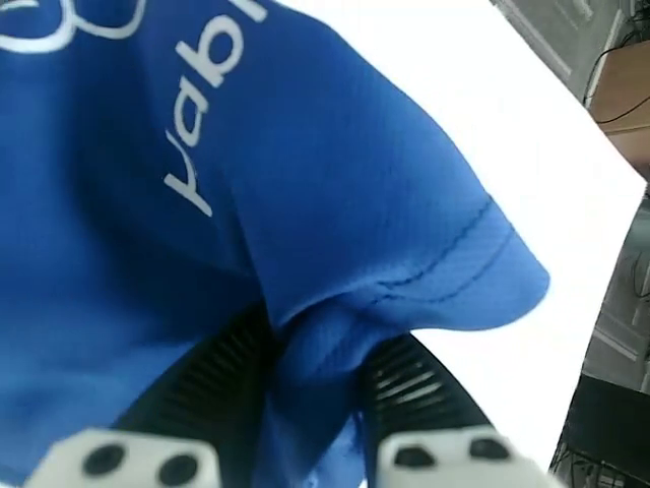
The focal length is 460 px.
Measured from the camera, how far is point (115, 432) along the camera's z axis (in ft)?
0.258

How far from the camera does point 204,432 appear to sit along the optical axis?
8.3 centimetres

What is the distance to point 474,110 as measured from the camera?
28.2 centimetres

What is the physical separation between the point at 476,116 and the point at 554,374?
0.196 metres

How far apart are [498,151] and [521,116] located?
3.2 cm

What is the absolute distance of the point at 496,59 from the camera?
0.290 metres

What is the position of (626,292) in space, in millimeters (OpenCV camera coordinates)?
(1216, 200, 1923)

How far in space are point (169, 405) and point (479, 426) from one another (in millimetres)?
58

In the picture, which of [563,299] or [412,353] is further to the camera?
[563,299]

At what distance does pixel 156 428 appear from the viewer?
3.27 inches

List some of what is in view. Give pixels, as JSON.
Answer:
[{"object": "blue shirt", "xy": [306, 183]}]

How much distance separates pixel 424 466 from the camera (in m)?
0.075

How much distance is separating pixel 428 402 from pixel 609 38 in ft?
6.262

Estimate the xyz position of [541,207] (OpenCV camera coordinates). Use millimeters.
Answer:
(142, -25, 317)

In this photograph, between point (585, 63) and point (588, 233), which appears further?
point (585, 63)

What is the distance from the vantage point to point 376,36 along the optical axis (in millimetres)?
245

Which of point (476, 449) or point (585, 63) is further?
point (585, 63)

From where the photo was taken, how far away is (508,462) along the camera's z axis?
2.95 inches
